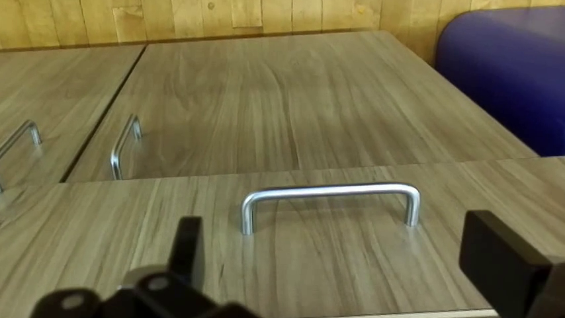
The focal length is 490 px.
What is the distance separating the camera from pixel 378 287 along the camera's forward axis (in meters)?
0.261

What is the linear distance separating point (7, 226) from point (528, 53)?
67.6 cm

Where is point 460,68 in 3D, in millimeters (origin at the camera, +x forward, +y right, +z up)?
(863, 299, 153)

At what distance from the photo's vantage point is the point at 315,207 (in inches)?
12.98

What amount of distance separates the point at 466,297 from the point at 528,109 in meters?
0.447

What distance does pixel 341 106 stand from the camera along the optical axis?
591 millimetres

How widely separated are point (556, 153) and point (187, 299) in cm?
57.9

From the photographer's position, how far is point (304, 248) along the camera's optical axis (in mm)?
289

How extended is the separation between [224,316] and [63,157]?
0.431m

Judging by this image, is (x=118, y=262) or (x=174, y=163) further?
(x=174, y=163)

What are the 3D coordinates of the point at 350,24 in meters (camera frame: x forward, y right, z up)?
(0.999, 0.134, 0.268)

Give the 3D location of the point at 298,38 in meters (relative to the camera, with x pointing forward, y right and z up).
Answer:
(0.894, 0.027, 0.217)

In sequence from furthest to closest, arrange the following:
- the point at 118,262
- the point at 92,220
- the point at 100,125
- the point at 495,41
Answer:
the point at 495,41, the point at 100,125, the point at 92,220, the point at 118,262

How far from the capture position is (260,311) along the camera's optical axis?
0.242m

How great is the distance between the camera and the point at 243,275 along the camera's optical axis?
26.6 centimetres

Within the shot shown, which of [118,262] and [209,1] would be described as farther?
[209,1]

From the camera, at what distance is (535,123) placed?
61.1cm

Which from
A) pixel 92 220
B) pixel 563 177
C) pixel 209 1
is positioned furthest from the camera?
pixel 209 1

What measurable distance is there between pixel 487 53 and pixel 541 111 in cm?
21.7

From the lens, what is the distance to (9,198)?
0.400 meters

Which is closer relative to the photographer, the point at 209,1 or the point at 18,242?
the point at 18,242

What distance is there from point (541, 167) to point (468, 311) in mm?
175

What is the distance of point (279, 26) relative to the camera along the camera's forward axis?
3.241 ft
